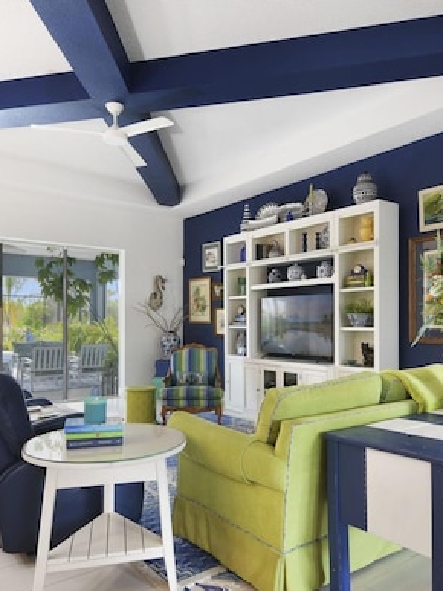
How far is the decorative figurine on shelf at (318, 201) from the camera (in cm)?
508.2
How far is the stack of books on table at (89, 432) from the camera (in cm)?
204.9
